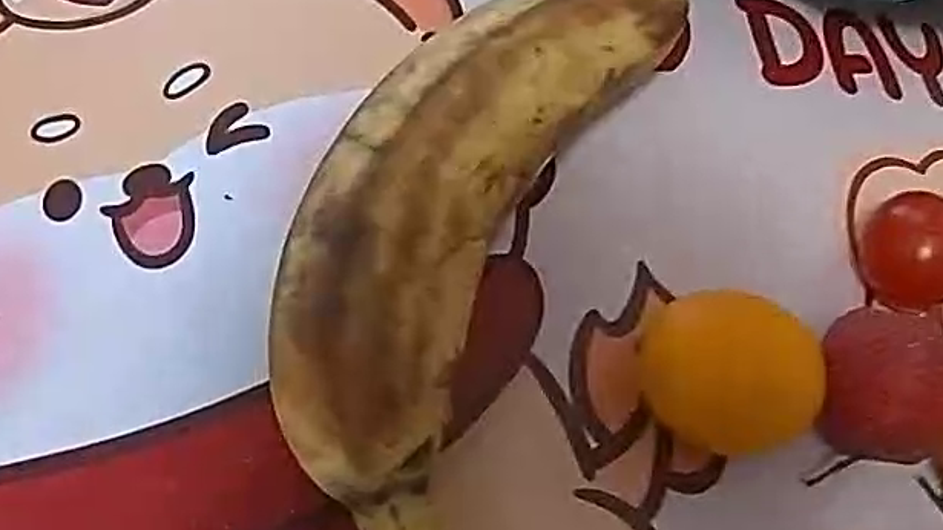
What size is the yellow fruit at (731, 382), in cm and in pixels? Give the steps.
Physical size ~ 3.0 cm
Endpoints: (731, 291), (731, 455)
Size in pixels = 455 - 291 = 164 px
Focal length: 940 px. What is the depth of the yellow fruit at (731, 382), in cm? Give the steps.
Distance from the camera = focal length * physical size / size in pixels = 940 * 3.0 / 164 = 17.2 cm
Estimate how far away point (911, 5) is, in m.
0.248
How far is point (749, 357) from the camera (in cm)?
16.4
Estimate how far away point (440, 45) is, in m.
0.177
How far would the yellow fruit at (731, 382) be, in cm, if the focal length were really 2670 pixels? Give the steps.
Distance from the camera = focal length * physical size / size in pixels = 2670 * 3.0 / 164 = 48.8 cm
